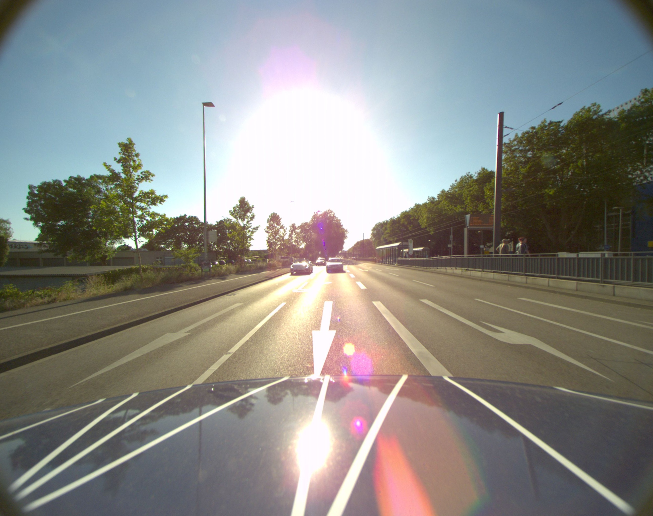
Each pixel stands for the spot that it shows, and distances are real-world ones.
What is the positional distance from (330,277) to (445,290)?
31.4 feet

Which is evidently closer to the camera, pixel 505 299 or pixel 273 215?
pixel 505 299

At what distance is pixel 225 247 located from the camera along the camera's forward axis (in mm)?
71659

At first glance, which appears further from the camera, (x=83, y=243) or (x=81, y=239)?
(x=81, y=239)

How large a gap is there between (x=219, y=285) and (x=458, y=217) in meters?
49.2

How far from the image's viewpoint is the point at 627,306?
243 inches

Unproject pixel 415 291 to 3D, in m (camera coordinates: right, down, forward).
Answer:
(3.86, 1.38, 10.10)

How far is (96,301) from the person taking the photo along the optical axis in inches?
324

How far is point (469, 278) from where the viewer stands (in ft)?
44.9

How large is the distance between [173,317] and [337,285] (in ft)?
25.7

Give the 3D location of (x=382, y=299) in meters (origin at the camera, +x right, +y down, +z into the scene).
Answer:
(2.07, 1.46, 8.64)

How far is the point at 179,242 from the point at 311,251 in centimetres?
4385

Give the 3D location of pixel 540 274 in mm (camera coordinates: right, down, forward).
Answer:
(8471, 550, 9121)

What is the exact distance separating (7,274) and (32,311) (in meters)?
23.3

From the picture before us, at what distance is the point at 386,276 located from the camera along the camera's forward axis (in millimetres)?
17472

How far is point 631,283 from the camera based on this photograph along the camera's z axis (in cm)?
636

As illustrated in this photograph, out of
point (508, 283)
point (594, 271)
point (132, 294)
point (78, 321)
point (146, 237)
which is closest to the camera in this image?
point (78, 321)

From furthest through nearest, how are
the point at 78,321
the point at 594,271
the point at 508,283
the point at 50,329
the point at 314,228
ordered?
1. the point at 314,228
2. the point at 508,283
3. the point at 594,271
4. the point at 78,321
5. the point at 50,329

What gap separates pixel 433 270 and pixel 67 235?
145 feet

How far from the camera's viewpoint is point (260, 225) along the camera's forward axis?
83.9 ft

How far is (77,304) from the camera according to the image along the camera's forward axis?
7.72 m

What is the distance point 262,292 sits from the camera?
1122cm

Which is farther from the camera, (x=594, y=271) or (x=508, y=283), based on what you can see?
(x=508, y=283)
